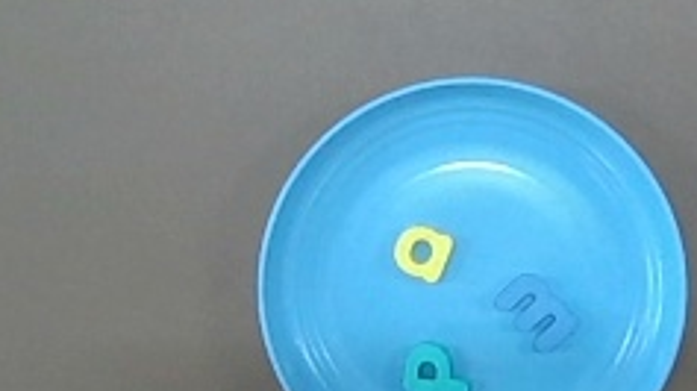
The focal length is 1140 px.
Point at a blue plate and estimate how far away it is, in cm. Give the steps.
Location: (472, 260)
Opposite edges: (260, 289), (683, 289)
Apparent size = 683 - 260 = 423 px
True size: about 19.7 cm
Depth = focal length * true size / apparent size = 1140 * 19.7 / 423 = 53.1 cm
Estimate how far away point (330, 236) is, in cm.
54.2
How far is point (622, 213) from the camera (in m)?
0.535
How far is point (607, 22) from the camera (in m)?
0.536
